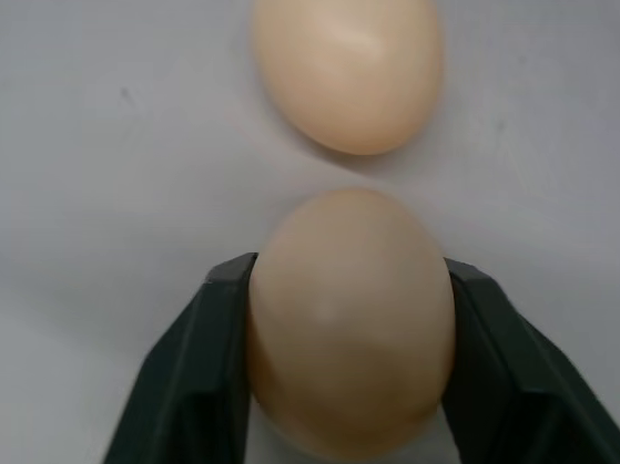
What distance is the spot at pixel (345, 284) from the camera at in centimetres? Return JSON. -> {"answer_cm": 6.9}
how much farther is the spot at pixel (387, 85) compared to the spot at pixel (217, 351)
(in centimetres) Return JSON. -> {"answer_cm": 2.4}
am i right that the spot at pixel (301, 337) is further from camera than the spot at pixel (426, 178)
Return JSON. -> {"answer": false}
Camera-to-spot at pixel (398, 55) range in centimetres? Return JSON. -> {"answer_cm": 8.5}
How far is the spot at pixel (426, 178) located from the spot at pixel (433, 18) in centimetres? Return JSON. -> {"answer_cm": 3.3}
